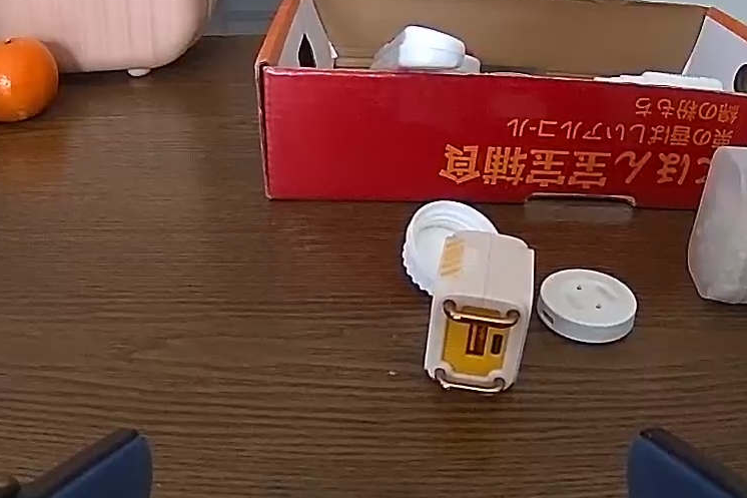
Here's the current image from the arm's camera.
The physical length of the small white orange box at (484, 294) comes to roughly 5.5 centimeters.
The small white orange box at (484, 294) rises 4.0 centimeters from the table.
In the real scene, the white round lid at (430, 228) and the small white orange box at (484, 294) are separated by 7.8 centimeters, point to point.
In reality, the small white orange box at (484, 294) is 3.3 centimeters wide.
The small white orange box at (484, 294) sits 24.1 centimeters from the camera.
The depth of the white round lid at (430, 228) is 31.4 centimeters.
